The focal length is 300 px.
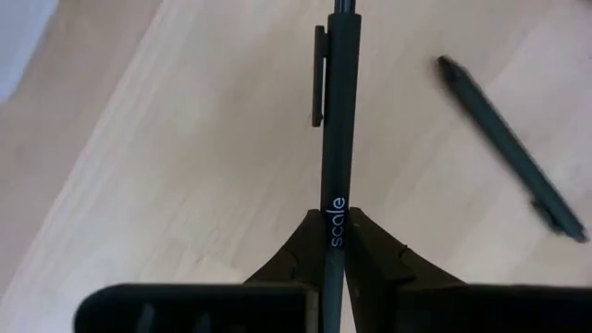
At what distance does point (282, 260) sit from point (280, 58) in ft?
0.310

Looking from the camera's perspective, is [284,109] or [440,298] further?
[284,109]

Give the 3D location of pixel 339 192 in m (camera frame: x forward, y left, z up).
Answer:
(0.096, -0.013, -0.008)

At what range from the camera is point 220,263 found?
154mm

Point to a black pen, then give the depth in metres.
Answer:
(335, 139), 0.094 metres

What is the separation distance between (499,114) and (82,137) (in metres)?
0.201

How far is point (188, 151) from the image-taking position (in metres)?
0.136

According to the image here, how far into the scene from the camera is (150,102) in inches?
5.01

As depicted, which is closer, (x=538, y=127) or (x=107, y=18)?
(x=107, y=18)

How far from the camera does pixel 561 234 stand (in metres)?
0.184

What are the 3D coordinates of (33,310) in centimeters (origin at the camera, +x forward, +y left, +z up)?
(14.4, 12.9, -6.9)

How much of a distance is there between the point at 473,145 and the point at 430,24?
66 millimetres

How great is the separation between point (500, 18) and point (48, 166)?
21.7cm

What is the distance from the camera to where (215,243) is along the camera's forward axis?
0.151 meters

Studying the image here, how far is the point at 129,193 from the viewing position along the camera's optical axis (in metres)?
0.137

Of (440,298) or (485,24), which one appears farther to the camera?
(485,24)

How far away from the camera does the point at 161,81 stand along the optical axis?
0.126 metres

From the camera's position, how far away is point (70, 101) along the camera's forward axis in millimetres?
122
